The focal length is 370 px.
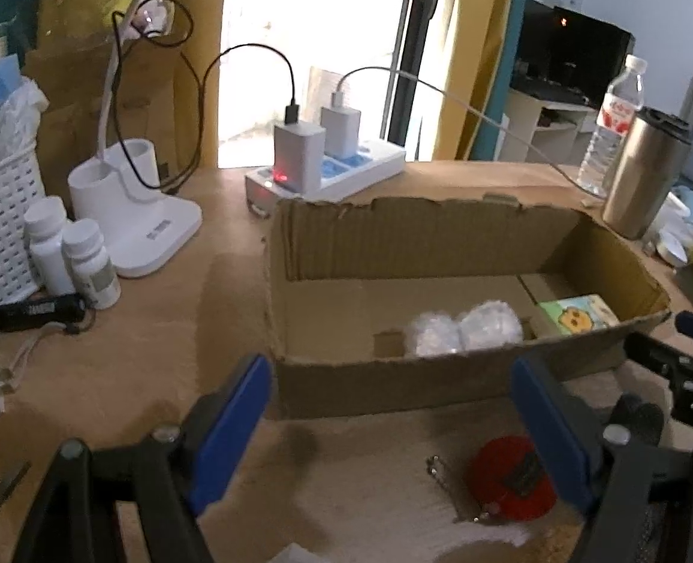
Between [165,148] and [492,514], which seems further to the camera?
[165,148]

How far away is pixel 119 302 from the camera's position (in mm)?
240

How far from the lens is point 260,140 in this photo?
6.442 feet

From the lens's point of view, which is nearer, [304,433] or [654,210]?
[304,433]

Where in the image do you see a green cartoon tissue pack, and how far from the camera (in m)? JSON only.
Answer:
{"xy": [577, 315], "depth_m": 0.222}

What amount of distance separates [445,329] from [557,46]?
191.4cm

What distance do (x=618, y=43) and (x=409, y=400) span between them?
194.1 cm

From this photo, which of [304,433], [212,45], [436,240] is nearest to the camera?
[304,433]

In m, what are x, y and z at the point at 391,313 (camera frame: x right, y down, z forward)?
(0.031, 0.022, 0.254)

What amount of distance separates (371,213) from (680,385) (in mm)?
213

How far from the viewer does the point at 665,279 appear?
31.4cm

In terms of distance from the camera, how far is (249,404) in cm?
10.0

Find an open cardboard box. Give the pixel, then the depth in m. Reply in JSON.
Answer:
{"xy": [439, 243], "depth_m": 0.264}

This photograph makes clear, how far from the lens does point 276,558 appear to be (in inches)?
5.24

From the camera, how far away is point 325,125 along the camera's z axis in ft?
1.218

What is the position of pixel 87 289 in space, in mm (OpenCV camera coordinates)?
(-188, 8, 216)

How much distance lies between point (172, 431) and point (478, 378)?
0.152m

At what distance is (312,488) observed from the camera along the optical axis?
0.166 metres

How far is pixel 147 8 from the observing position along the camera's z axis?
9.46 inches
